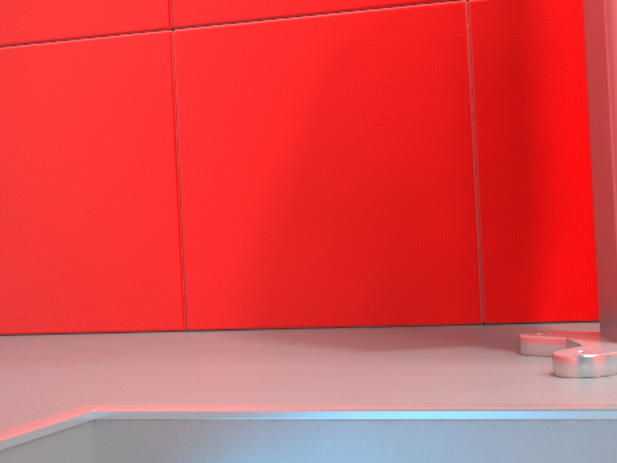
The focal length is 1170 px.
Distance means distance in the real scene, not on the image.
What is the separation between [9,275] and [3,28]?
0.43 meters

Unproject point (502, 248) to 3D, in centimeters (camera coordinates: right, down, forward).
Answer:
(29, 3, 177)

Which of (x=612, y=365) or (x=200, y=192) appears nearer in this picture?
(x=612, y=365)

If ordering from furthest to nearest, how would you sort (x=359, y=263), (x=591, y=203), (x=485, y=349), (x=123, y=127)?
(x=123, y=127) → (x=359, y=263) → (x=591, y=203) → (x=485, y=349)

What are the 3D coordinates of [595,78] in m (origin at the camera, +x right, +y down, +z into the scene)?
(0.32, -0.17, 1.28)

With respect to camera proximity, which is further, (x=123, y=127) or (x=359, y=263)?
(x=123, y=127)

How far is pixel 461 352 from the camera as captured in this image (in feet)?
4.69

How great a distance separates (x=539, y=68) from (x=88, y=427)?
3.10 ft

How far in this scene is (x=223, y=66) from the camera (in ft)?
6.31

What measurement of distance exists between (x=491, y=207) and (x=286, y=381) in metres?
0.63

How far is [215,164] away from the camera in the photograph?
193cm

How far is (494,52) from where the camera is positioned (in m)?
1.77

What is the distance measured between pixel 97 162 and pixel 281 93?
1.15 feet

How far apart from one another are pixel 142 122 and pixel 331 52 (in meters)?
0.35

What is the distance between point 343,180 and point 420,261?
178 mm

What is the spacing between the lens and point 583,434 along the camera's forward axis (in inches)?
37.5

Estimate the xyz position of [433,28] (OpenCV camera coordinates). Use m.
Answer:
(0.19, -0.31, 1.80)

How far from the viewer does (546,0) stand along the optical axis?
1.74 m

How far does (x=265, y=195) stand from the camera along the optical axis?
74.9 inches

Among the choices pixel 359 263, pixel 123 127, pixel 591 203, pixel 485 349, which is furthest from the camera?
pixel 123 127

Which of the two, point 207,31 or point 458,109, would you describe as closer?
point 458,109

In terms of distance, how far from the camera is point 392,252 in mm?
1830

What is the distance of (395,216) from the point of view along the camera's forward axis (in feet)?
6.00
